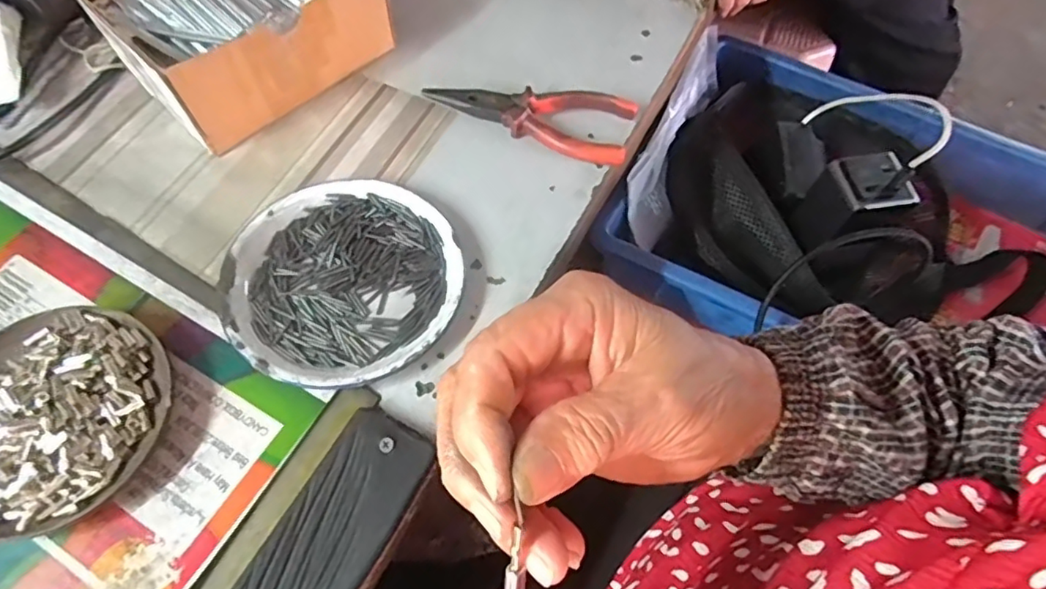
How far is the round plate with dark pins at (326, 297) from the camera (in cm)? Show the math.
Opposite edges: (217, 284), (464, 284)
Real span parallel to the image plane ≈ 14.5 cm
Span in pixels = 464 - 217 = 247 px
Focal length ≈ 590 px
Distance = focal length * real span / span in pixels = 590 * 14.5 / 247 = 34.6 cm
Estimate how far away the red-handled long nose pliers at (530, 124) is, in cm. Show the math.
Opposite edges: (423, 95), (622, 146)
Real span parallel to the image plane ≈ 14.5 cm
Span in pixels = sqrt((622 - 423)^2 + (146 - 95)^2) = 205 px
Distance = focal length * real span / span in pixels = 590 * 14.5 / 205 = 41.7 cm
